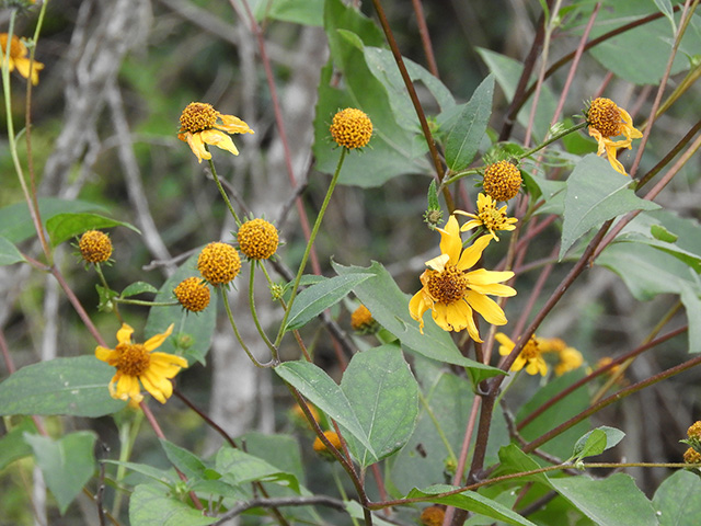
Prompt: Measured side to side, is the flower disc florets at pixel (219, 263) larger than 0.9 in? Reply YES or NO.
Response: NO

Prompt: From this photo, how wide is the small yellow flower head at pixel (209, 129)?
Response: 0.9 in

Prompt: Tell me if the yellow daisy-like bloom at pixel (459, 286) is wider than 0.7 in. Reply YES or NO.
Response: YES

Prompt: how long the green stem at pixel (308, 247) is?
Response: 2.3 in

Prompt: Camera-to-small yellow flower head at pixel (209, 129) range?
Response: 13.9 in

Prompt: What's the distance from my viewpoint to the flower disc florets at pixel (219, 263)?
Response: 13.1 in

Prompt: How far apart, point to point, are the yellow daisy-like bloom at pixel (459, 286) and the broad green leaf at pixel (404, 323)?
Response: 0.9 in

